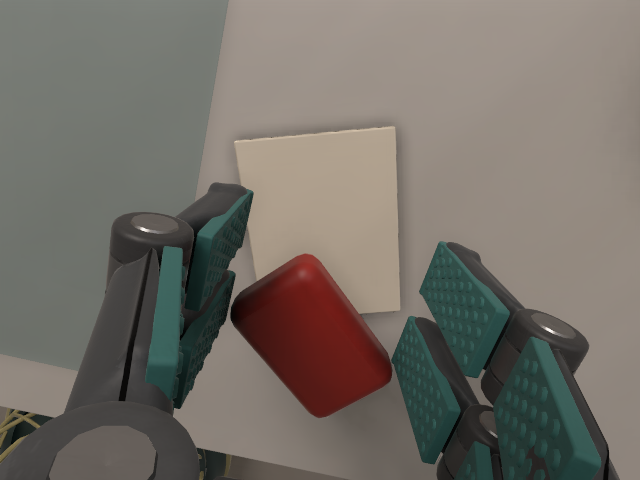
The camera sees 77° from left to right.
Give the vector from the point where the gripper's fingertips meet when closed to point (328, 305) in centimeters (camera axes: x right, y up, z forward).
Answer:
(0.0, -0.1, -0.1)

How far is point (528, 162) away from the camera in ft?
0.589

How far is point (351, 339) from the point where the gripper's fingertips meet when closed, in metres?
0.015

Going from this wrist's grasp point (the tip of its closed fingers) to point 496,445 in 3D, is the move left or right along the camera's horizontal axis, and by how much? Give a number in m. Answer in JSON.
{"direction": "right", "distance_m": 0.039}

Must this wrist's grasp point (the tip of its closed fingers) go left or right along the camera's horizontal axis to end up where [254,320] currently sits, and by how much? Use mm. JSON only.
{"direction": "left", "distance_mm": 23}

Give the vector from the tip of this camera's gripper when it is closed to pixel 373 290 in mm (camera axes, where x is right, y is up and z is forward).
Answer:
(24, -5, 70)

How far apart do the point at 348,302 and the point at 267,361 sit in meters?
0.033

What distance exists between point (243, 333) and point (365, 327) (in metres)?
0.041

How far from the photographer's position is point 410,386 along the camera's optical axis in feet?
0.427

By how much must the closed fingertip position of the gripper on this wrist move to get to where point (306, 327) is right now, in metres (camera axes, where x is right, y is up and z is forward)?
(-0.007, -0.008, 0.001)

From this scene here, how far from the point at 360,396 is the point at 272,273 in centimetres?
5.2

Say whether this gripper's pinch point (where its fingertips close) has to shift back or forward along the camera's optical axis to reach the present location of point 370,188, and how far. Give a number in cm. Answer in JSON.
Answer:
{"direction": "forward", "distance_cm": 5.3}

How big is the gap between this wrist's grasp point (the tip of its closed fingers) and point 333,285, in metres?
0.006

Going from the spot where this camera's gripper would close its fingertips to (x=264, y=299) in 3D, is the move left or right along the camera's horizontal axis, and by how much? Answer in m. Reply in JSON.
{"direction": "left", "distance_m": 0.020}

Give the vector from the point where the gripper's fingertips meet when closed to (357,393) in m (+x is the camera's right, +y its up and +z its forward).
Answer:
(0.010, -0.032, 0.009)

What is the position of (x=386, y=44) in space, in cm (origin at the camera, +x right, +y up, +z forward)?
(2.7, 7.9, 16.4)

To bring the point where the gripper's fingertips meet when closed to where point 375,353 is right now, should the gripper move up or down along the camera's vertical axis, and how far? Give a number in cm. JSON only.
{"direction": "down", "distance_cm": 1.8}

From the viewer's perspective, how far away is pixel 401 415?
23.0 cm

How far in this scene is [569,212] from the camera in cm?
18.7

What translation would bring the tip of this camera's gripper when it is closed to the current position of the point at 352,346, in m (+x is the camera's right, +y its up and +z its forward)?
(0.008, -0.015, 0.003)
